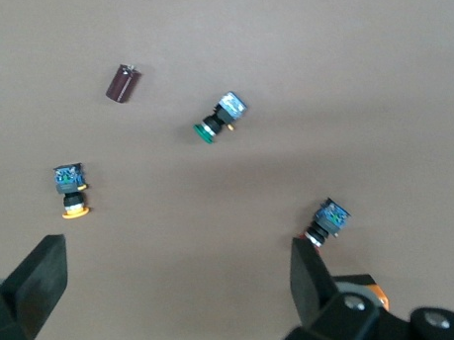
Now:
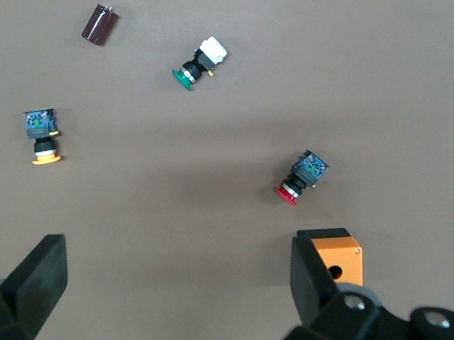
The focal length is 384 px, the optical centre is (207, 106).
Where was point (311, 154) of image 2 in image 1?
[332, 203]
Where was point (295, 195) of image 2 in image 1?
[317, 244]
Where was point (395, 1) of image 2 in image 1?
[411, 50]
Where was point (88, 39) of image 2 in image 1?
[112, 97]
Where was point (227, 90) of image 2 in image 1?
[247, 142]
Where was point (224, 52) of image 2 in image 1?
[242, 106]
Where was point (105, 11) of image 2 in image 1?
[127, 71]
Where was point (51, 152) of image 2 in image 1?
[80, 206]
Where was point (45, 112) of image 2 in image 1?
[74, 167]
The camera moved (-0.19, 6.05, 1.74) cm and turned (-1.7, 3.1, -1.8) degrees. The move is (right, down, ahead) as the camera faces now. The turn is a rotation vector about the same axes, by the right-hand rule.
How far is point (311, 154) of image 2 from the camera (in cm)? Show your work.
Match in image 1: (332, 203)
Lens distortion: small
With the camera's turn undone = (332, 203) rotated by (1.7, -3.1, 1.8) degrees = (306, 193)
Shift in y = 193 − 154 = 39 px
Pixels from centre = 193 − 106 = 87 px
Depth = (focal length × move down − pixels from centre × move ahead) / shift = (384 × 6.05 − 87 × 1.74) / 39 = (2323.2 − 151.38) / 39 = 2171.82 / 39 = 55.7 cm
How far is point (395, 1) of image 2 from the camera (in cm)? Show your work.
Match in image 1: (411, 50)
Lens distortion: small
With the camera's turn undone = (411, 50) rotated by (1.7, -3.1, 1.8) degrees = (388, 46)
Shift in y = 46 − 1 = 45 px
Pixels from centre = 46 − 106 = -60 px
Depth = (focal length × move down − pixels from centre × move ahead) / shift = (384 × 6.05 − (-60) × 1.74) / 45 = (2323.2 − (-104.4)) / 45 = 2427.6 / 45 = 53.9 cm
